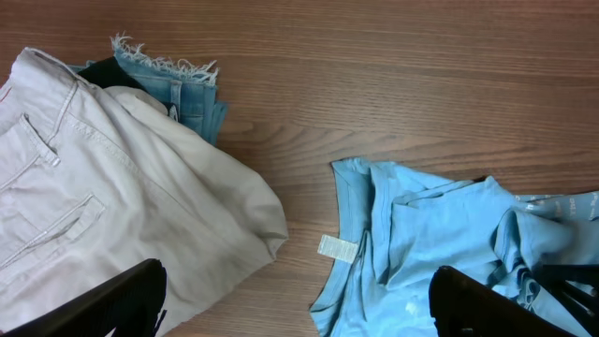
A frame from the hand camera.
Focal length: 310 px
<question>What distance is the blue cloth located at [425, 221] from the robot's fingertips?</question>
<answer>33.9 cm</answer>
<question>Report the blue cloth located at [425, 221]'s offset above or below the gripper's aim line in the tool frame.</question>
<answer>16.0 cm down</answer>
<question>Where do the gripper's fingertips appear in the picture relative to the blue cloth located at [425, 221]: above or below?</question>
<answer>below</answer>
